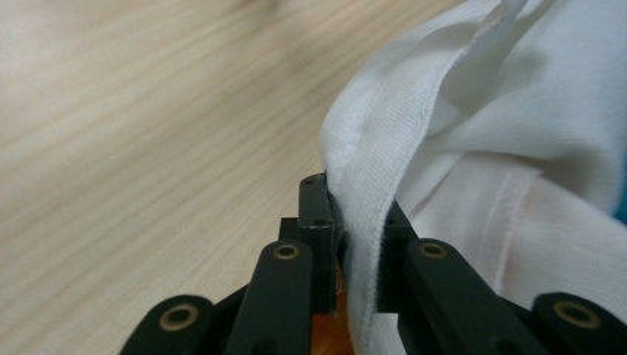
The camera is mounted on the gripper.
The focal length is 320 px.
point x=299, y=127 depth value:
16 cm
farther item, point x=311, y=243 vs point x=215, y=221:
Point x=215, y=221
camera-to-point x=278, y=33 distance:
18 cm
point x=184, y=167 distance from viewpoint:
14 cm
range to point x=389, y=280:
8 cm
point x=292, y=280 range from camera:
6 cm
